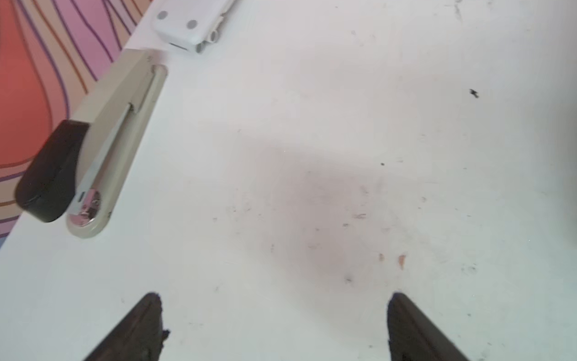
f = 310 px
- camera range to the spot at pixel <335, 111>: 24.4 cm.
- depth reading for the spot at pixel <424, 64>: 24.4 cm.
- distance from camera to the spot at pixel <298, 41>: 27.0 cm.
